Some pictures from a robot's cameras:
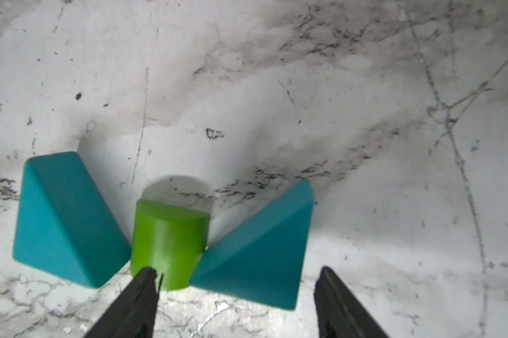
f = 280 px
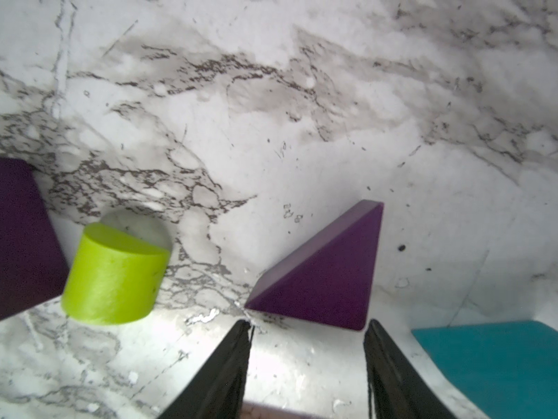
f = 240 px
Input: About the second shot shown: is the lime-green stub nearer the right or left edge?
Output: Left.
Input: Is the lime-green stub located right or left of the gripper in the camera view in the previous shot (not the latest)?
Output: Left.
